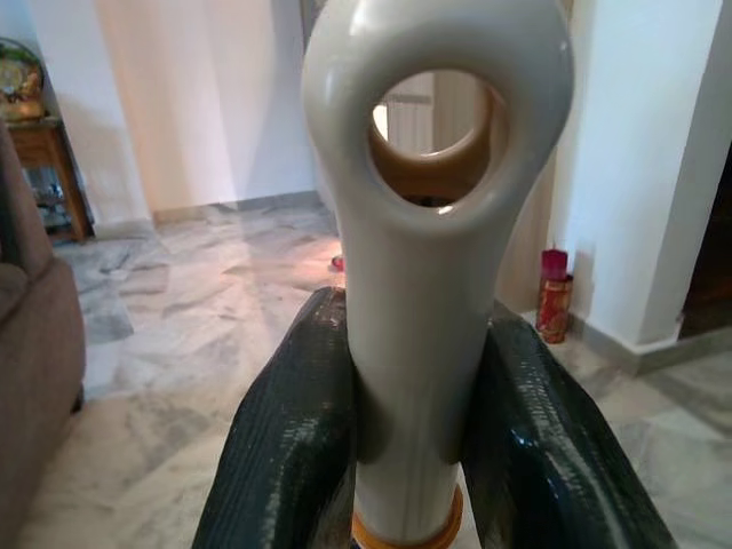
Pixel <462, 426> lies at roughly 81 millimetres from the camera.
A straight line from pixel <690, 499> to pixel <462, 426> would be 1157 millimetres long.
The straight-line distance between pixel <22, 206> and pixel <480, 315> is 1272 millimetres.
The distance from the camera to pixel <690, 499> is 946 millimetres.
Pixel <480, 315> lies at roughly 67 millimetres from the camera.
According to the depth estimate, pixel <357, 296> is 62 millimetres from the camera.
